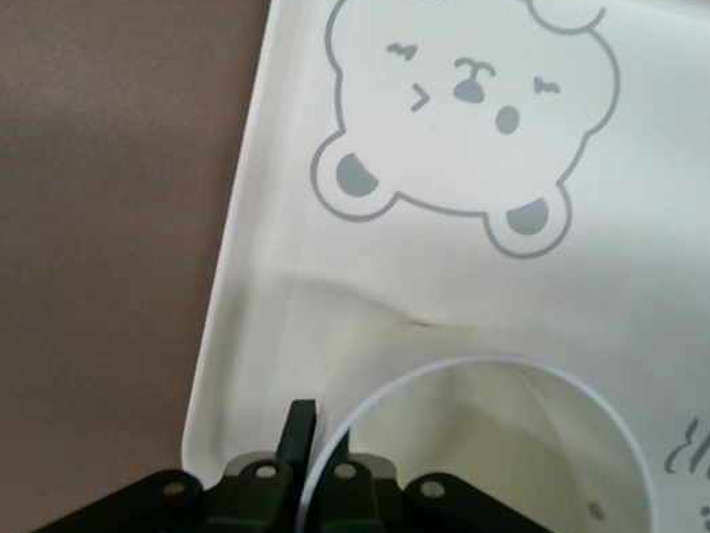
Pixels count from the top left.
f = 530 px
Input: From the camera, how far is the tray near <675, 232>? Give it in cm. A rough figure will do.
Output: 19 cm
Input: How much extra depth does the white cup near <498, 465> have over the point at <567, 494>? Give it in cm. A rough figure will do.
Output: 3 cm
Input: Please give distance of the tray near <675, 232> from the white cup near <498, 465>. Give it in cm. A rough figure will do.
Output: 11 cm
Input: Guess how far the point at <658, 285> is from the lens. Give it in cm. A rough figure will do.
Output: 19 cm
Input: How far from the camera would you say the point at <540, 107> is? Give it in cm. A rough figure will do.
Output: 18 cm
Input: Work out how far the point at <567, 494> is from the point at <188, 26>. Give it in cm. A rough figure will do.
Output: 19 cm
Input: what's the real distance the point at <101, 102> to the point at <540, 107>
Give it in cm. A rough figure will do.
Output: 15 cm
Input: What distance separates the point at <639, 194> from the camera? Give it in cm. A rough figure will do.
Output: 19 cm
